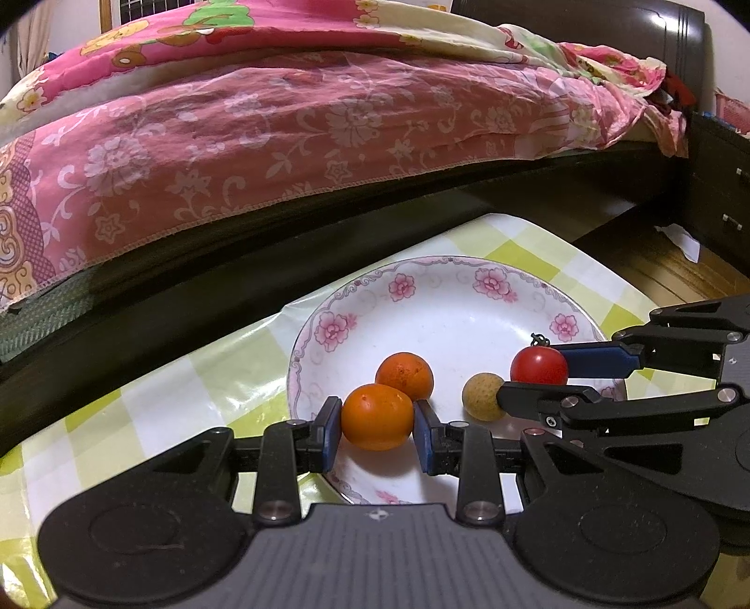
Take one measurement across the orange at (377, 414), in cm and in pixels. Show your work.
Real size ~ 2.8 cm
Edges: (377, 384), (377, 450)
Apparent size = 450 - 384 = 66 px
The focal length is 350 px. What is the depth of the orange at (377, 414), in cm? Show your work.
Depth = focal length * real size / apparent size = 350 * 2.8 / 66 = 14.8 cm
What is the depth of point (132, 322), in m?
0.184
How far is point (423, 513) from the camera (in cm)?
5.8
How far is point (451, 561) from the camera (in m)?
0.046
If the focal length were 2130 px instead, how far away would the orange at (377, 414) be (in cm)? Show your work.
Depth = focal length * real size / apparent size = 2130 * 2.8 / 66 = 90.4 cm
